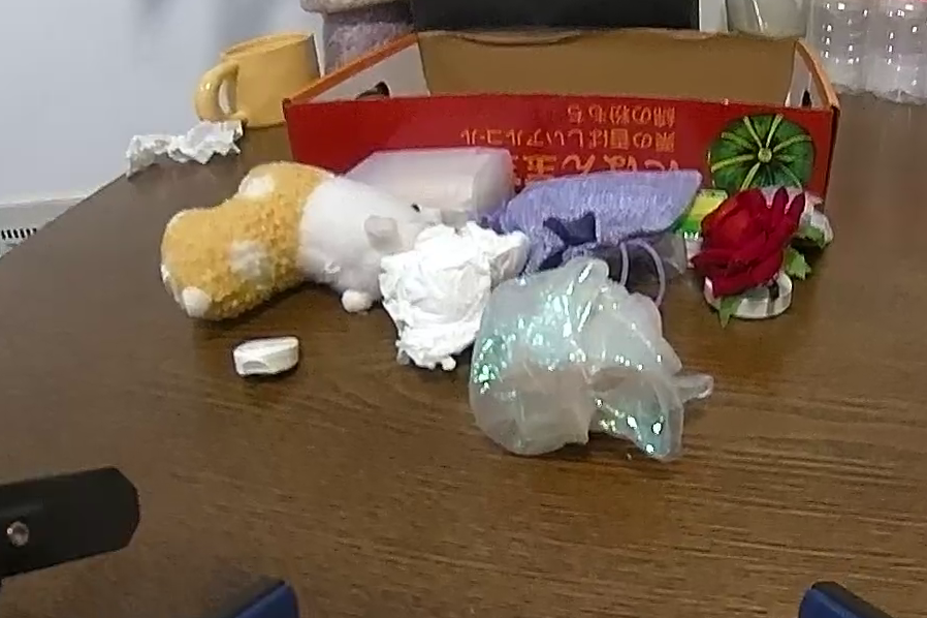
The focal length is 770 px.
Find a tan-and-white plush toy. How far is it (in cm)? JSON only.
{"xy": [293, 221], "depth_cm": 35.0}
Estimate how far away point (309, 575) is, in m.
0.227
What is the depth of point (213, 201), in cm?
50.7
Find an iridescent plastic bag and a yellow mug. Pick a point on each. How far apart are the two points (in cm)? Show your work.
Iridescent plastic bag: at (575, 357), depth ~ 23.4 cm
Yellow mug: at (259, 72), depth ~ 63.2 cm
Gap in the image plane ~ 40.6 cm
Depth gap = 63.2 - 23.4 = 39.8 cm
Total distance = sqrt(gap in the image plane**2 + depth gap**2) = sqrt(40.6**2 + 39.8**2) = 56.9 cm
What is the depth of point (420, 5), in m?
0.715
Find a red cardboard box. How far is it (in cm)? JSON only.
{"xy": [735, 110], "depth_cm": 38.0}
